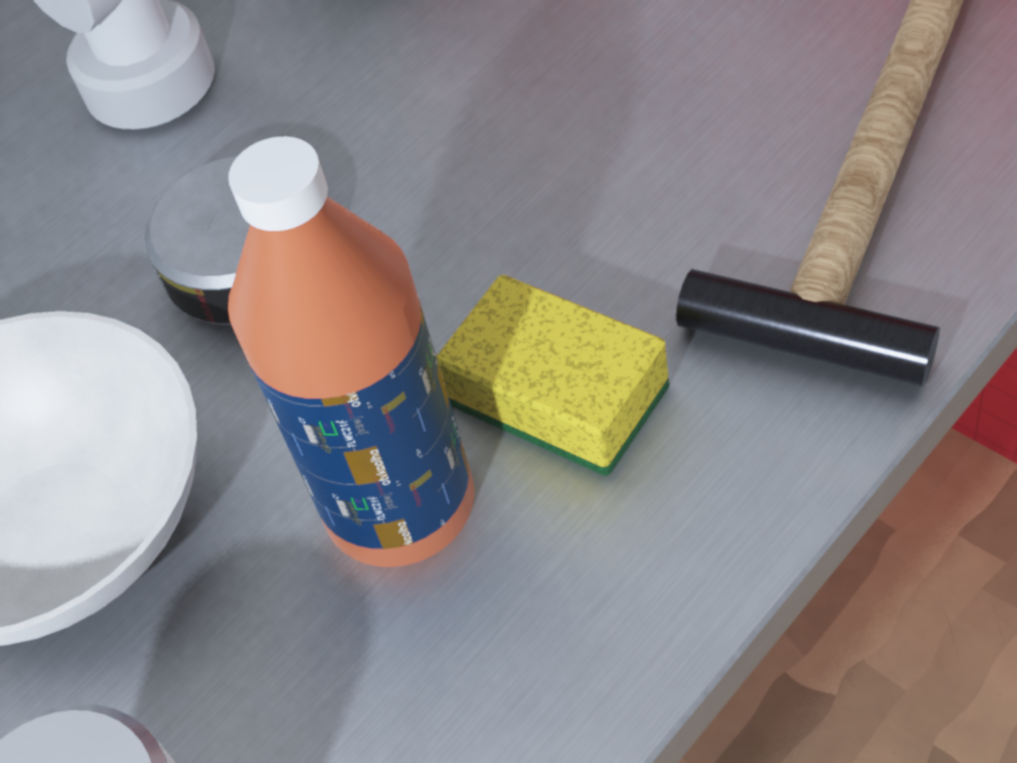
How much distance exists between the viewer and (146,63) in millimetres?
810

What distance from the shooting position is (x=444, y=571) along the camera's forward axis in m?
0.643

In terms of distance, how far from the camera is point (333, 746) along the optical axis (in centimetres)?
60.4

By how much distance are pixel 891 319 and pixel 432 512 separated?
0.691 feet

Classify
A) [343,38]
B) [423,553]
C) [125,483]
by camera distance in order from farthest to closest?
[343,38], [125,483], [423,553]

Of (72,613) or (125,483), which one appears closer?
(72,613)

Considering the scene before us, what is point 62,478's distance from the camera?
27.39 inches

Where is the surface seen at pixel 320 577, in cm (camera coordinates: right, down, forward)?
(-7.9, 8.3, 65.0)

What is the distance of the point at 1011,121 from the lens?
2.447 feet

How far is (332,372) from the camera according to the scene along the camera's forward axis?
539 millimetres

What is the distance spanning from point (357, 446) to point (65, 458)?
19.2 centimetres

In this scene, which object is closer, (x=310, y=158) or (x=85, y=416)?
(x=310, y=158)

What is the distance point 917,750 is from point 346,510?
0.880m

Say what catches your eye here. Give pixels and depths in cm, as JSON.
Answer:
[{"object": "hammer", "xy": [843, 236], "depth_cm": 68.6}, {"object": "bottle", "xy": [346, 362], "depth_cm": 53.7}]

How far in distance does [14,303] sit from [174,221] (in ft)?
0.326

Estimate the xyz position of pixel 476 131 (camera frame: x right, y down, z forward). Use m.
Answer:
(-0.017, -0.128, 0.795)

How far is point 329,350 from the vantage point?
53.3 cm

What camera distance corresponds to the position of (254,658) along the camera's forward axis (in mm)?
632
